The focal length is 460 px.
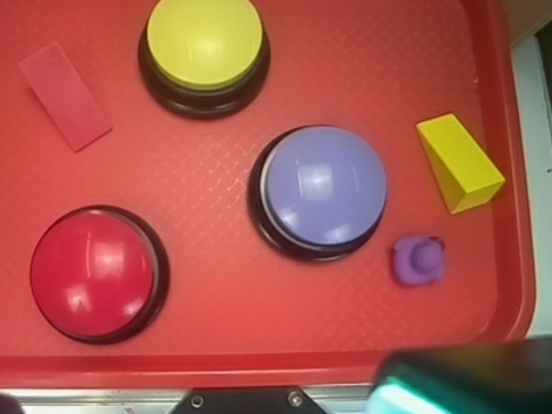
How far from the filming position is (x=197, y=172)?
1.005 feet

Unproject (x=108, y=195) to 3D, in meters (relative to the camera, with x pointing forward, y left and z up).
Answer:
(0.294, 0.111, 0.009)

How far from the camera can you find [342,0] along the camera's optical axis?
0.351m

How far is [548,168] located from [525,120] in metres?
0.040

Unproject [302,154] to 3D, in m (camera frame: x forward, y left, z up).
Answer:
(0.282, -0.016, 0.031)

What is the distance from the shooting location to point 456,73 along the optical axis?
0.354 metres

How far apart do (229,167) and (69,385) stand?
0.176m

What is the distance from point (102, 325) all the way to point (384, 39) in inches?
10.96

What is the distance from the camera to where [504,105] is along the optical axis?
34.1 centimetres

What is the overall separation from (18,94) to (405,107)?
27.2 cm

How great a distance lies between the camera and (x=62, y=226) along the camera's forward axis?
0.250 m

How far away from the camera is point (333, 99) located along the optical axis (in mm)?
333

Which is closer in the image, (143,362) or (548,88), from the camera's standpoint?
(143,362)

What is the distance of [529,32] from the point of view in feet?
1.105

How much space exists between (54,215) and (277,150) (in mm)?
152

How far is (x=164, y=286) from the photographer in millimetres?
269

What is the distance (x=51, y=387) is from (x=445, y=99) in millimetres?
333

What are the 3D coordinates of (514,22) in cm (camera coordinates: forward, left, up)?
(34.9, -17.0, 13.2)

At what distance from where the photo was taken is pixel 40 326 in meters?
0.271
